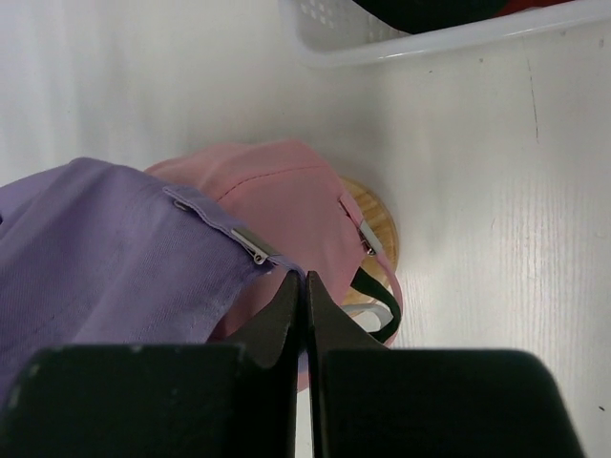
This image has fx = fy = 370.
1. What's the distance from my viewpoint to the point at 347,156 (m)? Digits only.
0.398
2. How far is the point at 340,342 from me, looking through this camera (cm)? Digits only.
7.9
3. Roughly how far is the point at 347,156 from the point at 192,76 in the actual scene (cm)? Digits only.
21.8
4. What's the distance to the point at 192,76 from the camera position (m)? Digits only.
0.454
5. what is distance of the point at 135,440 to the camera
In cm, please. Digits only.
3.0
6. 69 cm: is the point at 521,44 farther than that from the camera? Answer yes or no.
no
